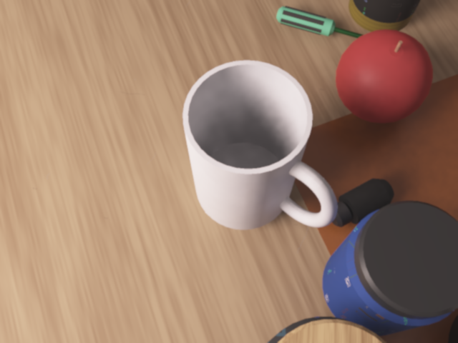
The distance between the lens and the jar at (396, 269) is 257 mm.
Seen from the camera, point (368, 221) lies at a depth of 268 mm.
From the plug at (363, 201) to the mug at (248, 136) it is 102 mm.
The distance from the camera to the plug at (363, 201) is 357 mm.
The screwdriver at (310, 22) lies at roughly 434 mm from the camera.
